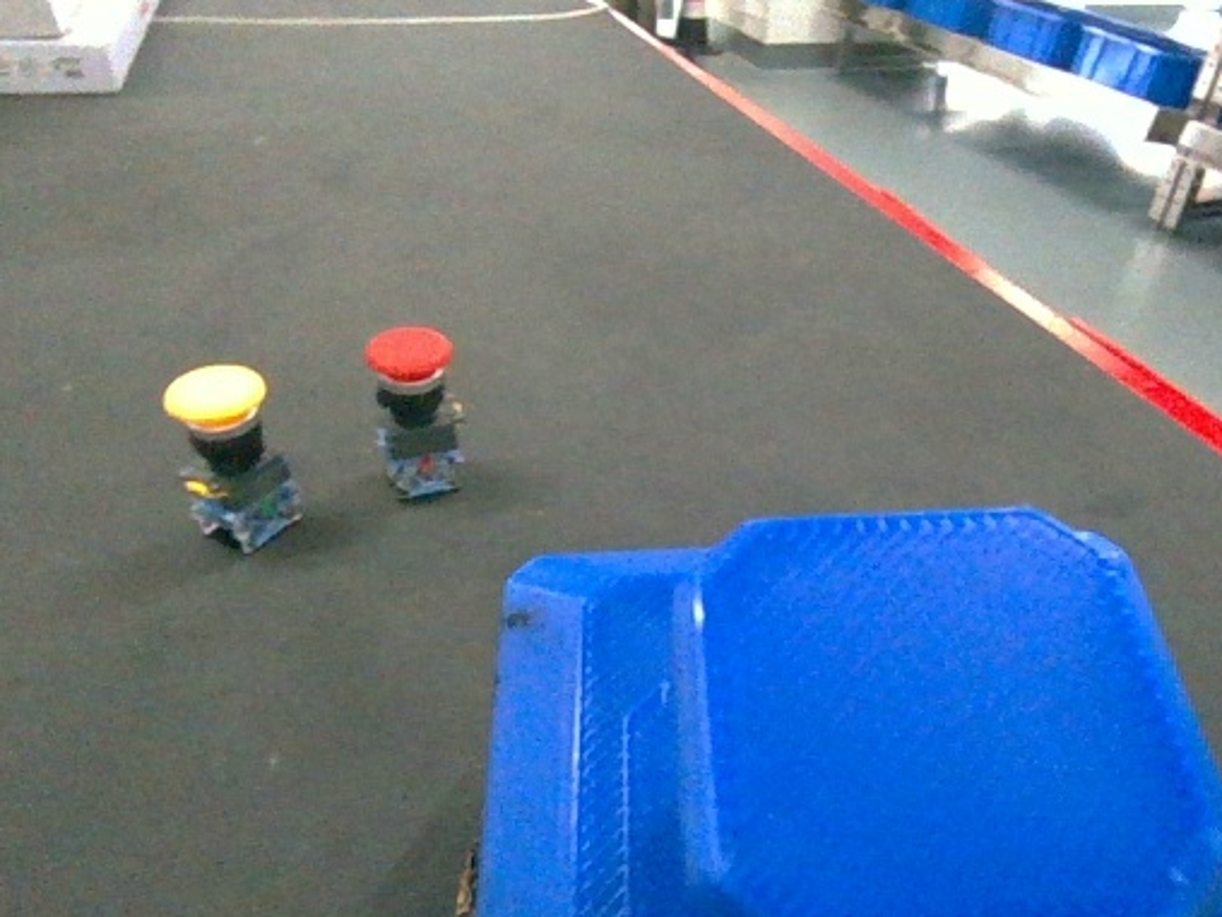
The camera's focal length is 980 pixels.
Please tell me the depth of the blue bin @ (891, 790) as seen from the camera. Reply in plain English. It's roughly 2.5 inches from the lens.
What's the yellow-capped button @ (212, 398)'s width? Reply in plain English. 1.5 inches, roughly.
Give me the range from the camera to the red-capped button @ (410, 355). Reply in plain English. 17.2 inches.
